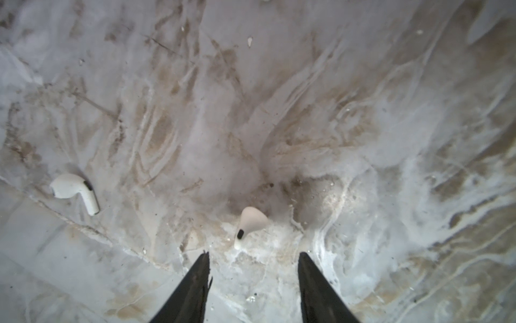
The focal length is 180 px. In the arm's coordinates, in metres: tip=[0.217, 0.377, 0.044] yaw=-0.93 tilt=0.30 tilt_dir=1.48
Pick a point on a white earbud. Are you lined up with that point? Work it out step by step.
White earbud: pixel (252, 224)
Going straight down, the gripper lands at: (260, 231)
Error right in the image ≈ -0.004 m
Error up in the image ≈ 0.006 m
Image right, in the arm's axes = (cos(yaw), sin(yaw)) = (cos(-0.93), sin(-0.93)) = (0.598, -0.802)
Image up, in the arm's axes = (-sin(yaw), cos(yaw)) = (0.802, 0.598)
Move = error right × image right + error up × image up = -0.004 × (0.598, -0.802) + 0.006 × (0.802, 0.598) = (0.002, 0.007) m
Target = tip + move = (0.217, 0.377) + (0.002, 0.007) = (0.219, 0.384) m
Distance to move = √(0.002² + 0.007²) = 0.007 m
Lined up (within 0.02 m)? 0.007 < 0.02, so yes
